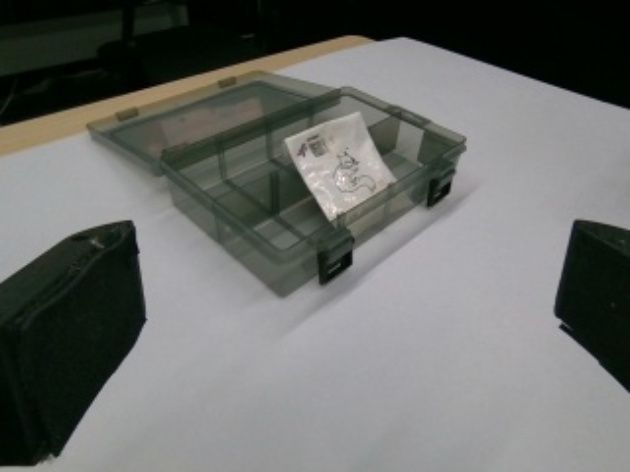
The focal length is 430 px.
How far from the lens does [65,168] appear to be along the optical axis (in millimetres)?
347

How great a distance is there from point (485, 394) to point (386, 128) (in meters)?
0.228

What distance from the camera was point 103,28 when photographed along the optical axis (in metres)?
1.359

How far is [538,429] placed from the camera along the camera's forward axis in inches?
7.98

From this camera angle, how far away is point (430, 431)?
0.200 meters

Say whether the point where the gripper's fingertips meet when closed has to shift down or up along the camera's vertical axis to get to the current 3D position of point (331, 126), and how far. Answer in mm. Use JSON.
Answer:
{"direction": "up", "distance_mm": 83}

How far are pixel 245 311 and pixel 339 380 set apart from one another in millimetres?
68

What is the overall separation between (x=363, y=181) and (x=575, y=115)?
1.065 feet

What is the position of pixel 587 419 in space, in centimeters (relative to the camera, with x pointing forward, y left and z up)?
(20.8, -13.6, -9.2)

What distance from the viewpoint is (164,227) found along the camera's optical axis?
0.987ft

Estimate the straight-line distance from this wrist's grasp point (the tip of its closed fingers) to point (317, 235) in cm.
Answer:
13.1

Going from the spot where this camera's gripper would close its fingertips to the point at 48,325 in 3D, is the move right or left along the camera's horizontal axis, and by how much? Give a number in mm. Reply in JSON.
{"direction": "left", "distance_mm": 49}

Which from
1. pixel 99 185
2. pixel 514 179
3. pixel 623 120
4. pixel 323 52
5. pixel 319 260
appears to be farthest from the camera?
pixel 323 52

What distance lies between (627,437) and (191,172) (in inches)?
12.03

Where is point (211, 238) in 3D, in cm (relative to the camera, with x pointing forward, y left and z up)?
(29.4, 7.1, -0.2)

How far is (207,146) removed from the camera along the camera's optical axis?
319mm

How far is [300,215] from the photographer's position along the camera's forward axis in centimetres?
31.5

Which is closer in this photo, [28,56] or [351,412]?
[351,412]

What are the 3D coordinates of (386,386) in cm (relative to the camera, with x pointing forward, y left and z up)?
(21.7, -3.7, -7.7)

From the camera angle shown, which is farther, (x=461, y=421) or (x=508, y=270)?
(x=508, y=270)

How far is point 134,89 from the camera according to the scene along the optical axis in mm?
1062

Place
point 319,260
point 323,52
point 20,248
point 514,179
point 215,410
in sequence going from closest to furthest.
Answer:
point 215,410
point 319,260
point 20,248
point 514,179
point 323,52

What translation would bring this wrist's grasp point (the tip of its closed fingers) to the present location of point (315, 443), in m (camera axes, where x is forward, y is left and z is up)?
(0.082, 0.012, -0.093)

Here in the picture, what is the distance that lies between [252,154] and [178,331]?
171 millimetres

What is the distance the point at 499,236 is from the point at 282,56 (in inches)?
17.49

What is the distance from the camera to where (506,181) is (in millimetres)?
368

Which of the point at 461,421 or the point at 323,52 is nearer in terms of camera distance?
the point at 461,421
